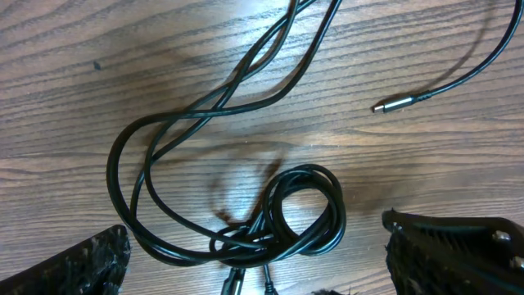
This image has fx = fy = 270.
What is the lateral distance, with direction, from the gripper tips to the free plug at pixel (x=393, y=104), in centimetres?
Looks like 10.8cm right.
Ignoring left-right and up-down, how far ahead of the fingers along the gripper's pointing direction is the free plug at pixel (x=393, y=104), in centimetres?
About 14.1cm.
